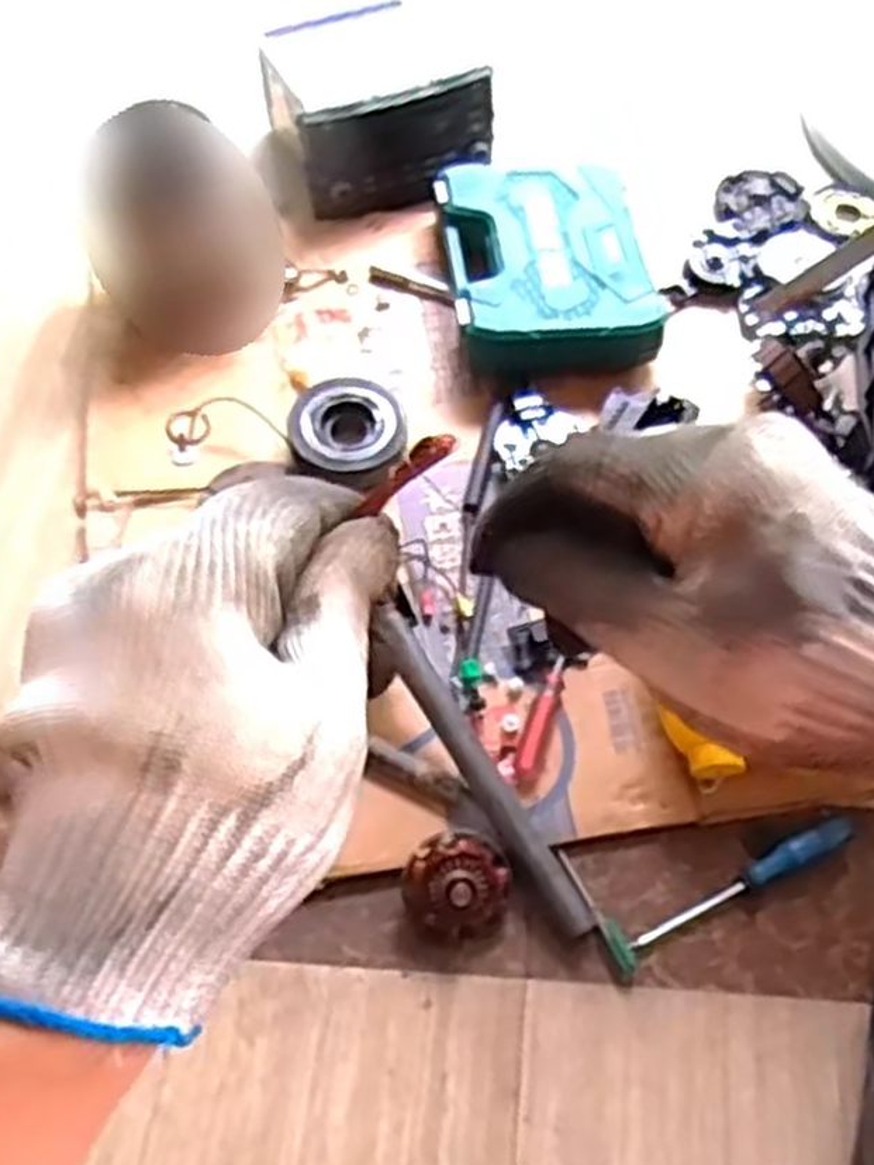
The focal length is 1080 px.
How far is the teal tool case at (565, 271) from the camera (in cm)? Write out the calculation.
Endpoints: (453, 305), (669, 305)
Actual size ≈ 21.1 cm
Size in pixels = 669 - 453 = 216 px
Distance from the camera = focal length · actual size / size in pixels = 1080 · 21.1 / 216 = 105.5 cm
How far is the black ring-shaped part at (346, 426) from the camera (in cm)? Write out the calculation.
Endpoints: (286, 432), (408, 432)
Actual size ≈ 10.7 cm
Size in pixels = 408 - 286 = 122 px
Distance from the camera = focal length · actual size / size in pixels = 1080 · 10.7 / 122 = 94.7 cm
